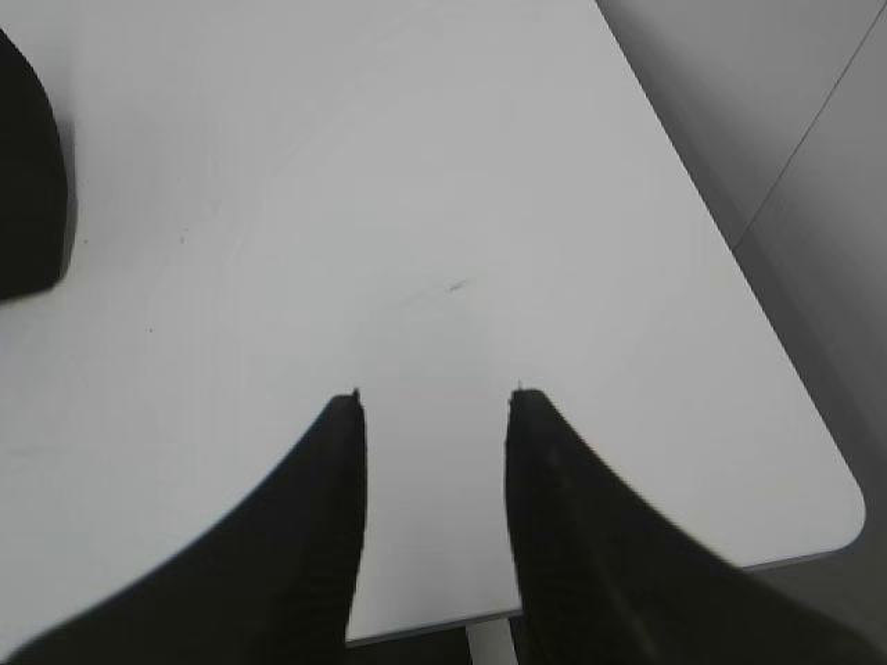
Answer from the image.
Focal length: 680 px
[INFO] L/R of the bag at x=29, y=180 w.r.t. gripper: Left
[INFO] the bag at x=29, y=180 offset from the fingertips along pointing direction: 26.7 cm
